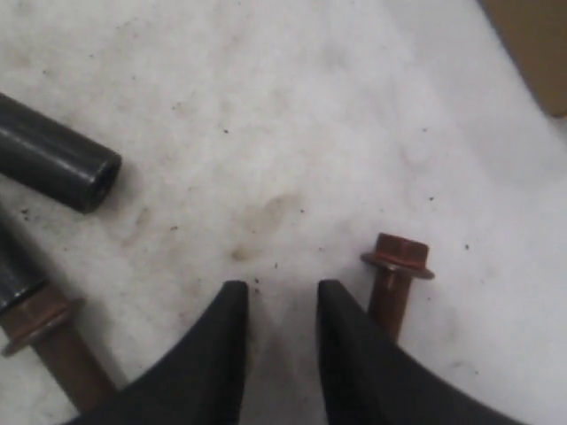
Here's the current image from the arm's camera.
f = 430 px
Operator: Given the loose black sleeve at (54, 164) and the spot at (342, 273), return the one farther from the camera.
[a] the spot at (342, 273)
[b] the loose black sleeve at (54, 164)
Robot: [a] the spot at (342, 273)
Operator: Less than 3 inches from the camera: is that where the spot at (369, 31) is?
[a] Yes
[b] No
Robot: [b] No
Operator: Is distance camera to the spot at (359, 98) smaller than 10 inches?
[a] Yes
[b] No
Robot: [a] Yes
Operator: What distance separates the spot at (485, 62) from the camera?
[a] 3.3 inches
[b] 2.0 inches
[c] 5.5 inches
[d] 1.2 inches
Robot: [c] 5.5 inches
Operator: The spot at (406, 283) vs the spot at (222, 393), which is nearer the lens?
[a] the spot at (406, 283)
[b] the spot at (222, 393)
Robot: [b] the spot at (222, 393)
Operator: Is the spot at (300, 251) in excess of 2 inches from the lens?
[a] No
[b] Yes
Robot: [b] Yes
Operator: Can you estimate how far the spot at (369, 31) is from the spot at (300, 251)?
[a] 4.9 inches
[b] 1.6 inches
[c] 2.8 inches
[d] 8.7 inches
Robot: [c] 2.8 inches
